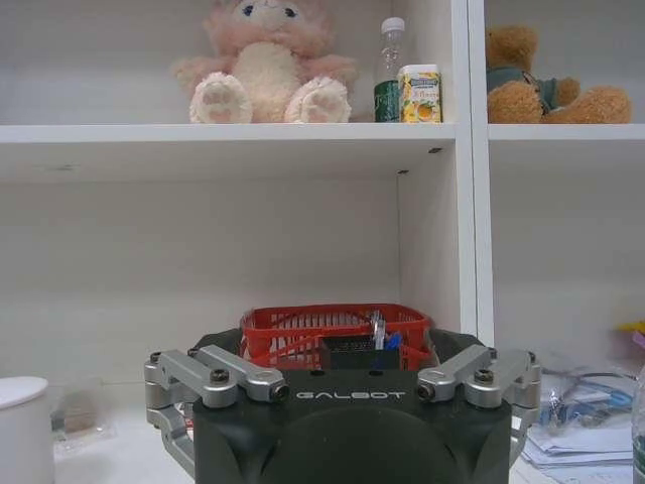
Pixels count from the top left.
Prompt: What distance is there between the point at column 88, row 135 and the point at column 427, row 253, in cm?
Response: About 42.3 cm

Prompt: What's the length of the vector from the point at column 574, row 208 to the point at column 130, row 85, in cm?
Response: About 78.8 cm

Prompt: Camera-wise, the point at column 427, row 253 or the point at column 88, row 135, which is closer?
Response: The point at column 88, row 135

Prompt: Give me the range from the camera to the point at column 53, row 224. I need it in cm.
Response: About 62.5 cm

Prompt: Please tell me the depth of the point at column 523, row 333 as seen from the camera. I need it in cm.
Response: About 68.9 cm

